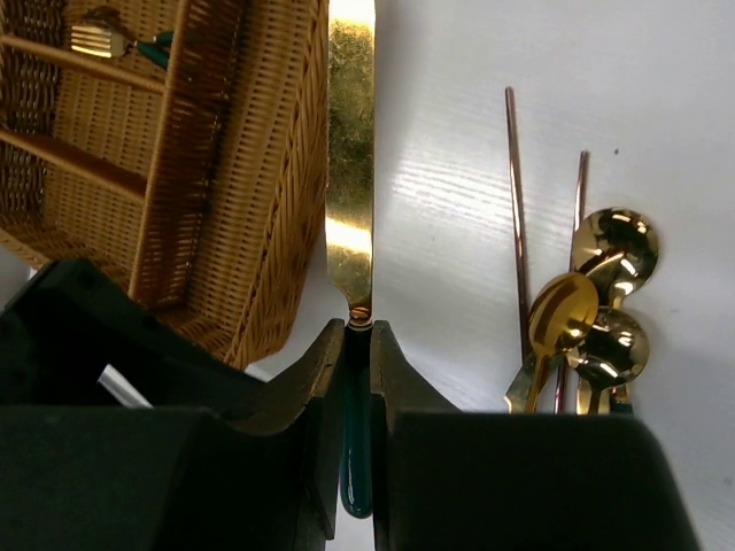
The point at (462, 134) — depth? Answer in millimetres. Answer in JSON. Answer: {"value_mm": 273}
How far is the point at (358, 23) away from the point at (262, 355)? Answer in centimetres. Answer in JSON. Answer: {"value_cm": 25.5}
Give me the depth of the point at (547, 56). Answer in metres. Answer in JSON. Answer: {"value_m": 0.246}
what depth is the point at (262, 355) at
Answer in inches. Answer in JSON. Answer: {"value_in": 12.9}
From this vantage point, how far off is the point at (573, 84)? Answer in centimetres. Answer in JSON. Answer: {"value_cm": 24.0}
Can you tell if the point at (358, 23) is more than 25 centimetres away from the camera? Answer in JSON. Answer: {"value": false}
